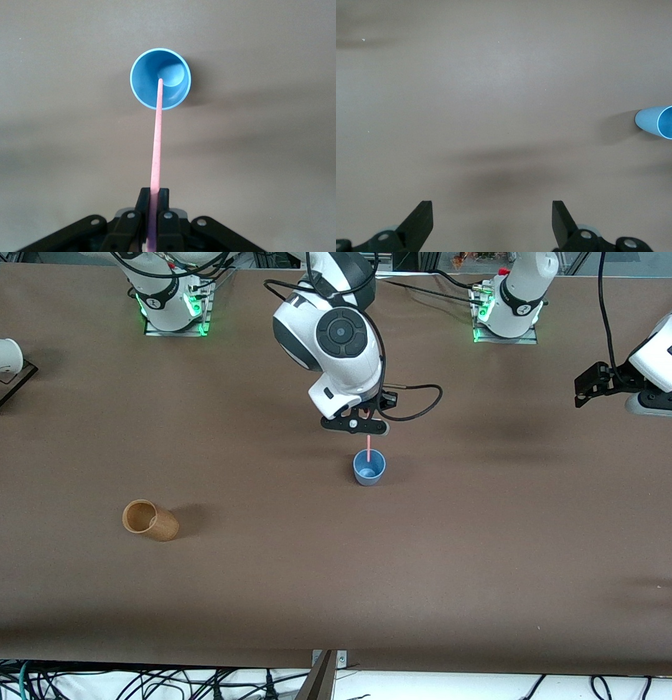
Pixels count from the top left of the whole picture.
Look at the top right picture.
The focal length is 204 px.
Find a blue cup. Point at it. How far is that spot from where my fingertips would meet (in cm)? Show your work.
Where the fingertips would meet: at (492, 205), depth ~ 16.4 cm
Blue cup: at (656, 122), depth ~ 46.8 cm
Forward = object depth - fingertip depth = 46.8 - 16.4 = 30.4 cm
Right of the fingertips ~ 36.1 cm
Down from the fingertips ~ -7.7 cm
Straight-line distance = sqrt(forward**2 + right**2 + down**2) = sqrt(30.4**2 + 36.1**2 + (-7.7)**2) = 47.8 cm
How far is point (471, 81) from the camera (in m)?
0.554
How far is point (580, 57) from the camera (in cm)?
54.2
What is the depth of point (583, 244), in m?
0.096
